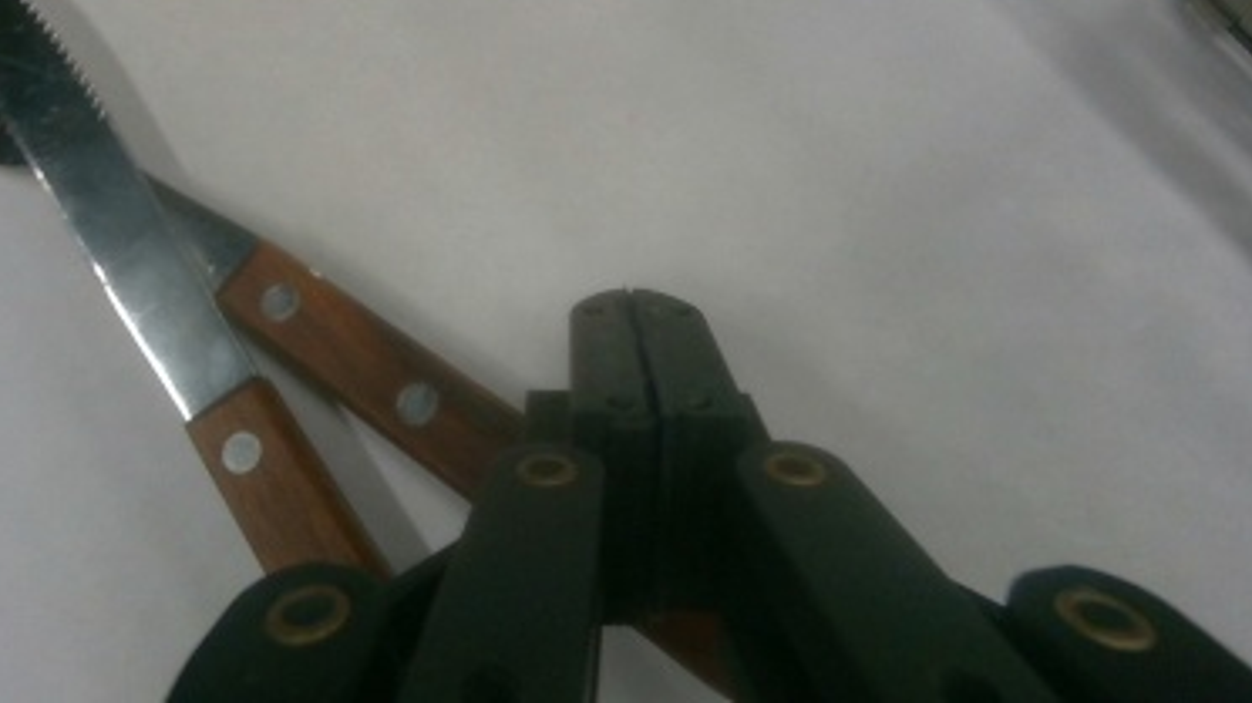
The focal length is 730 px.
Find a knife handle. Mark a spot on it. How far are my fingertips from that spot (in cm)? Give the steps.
Where the fingertips would meet: pixel (622, 342), depth: about 11.2 cm
Knife handle: pixel (301, 526), depth: about 8.7 cm
Ahead = object depth - fingertip depth = 8.7 - 11.2 = -2.5 cm
Right of the fingertips: about -4.0 cm
Down from the fingertips: about 2.0 cm
Distance = sqrt(ahead^2 + right^2 + down^2) = sqrt((-2.5)^2 + (-4.0)^2 + 2.0^2) = 5.1 cm
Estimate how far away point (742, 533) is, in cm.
6.7
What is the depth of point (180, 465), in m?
0.118
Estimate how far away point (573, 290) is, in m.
0.120
